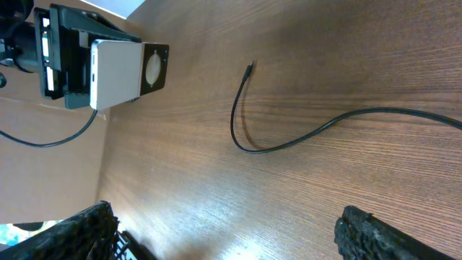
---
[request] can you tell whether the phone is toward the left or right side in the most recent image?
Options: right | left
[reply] left
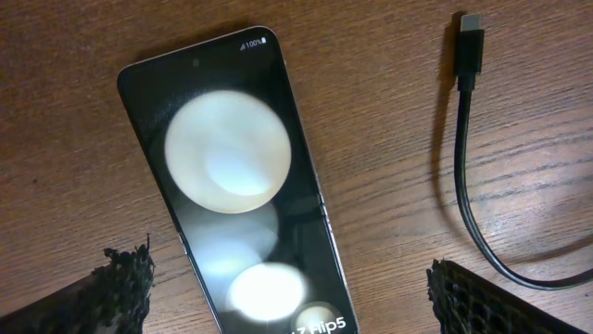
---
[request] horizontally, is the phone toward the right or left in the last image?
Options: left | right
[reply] left
